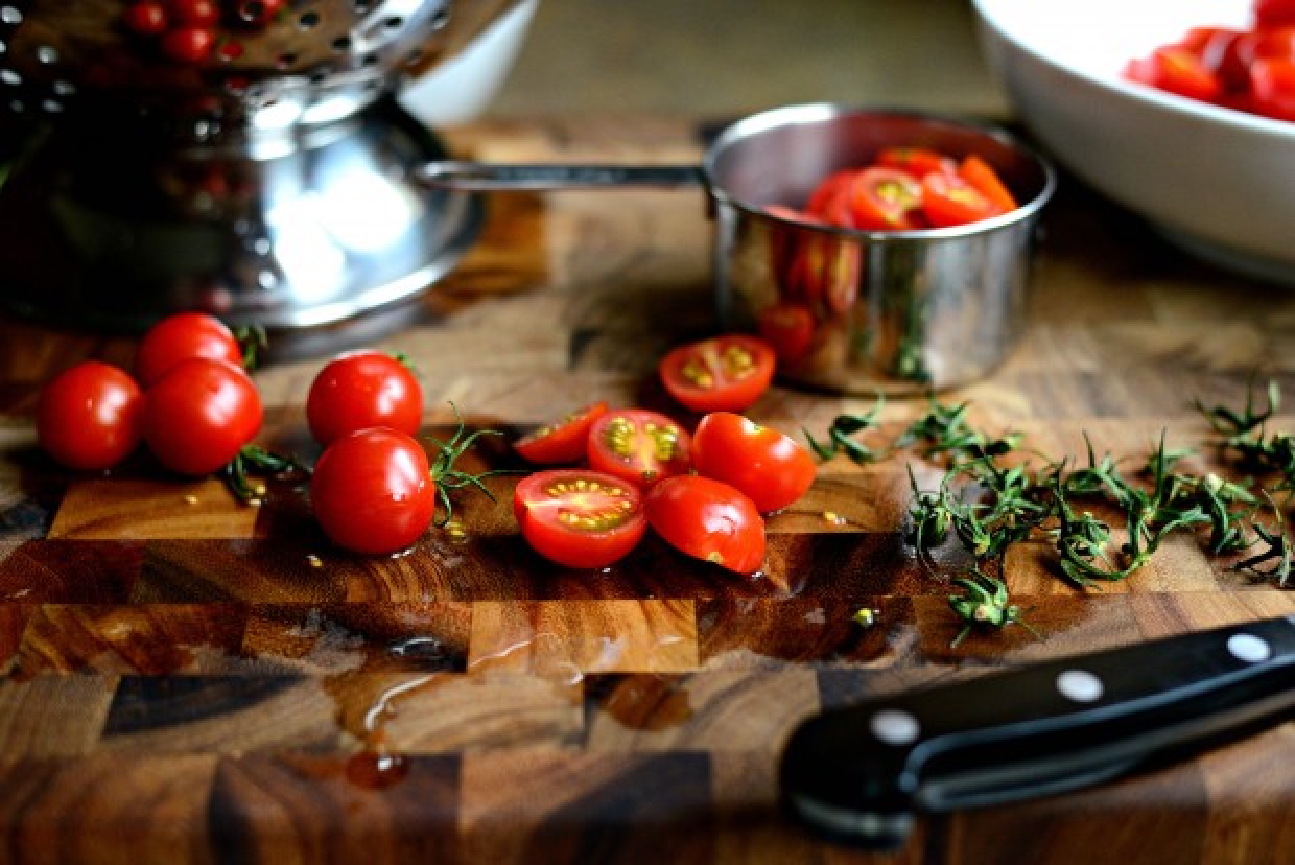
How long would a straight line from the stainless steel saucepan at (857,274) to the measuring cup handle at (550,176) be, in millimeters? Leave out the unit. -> 94
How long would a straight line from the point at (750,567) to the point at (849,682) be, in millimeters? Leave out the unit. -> 40
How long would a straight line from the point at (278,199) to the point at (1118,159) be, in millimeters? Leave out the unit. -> 215
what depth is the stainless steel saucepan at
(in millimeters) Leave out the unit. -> 582
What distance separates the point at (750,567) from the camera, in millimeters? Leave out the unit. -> 530
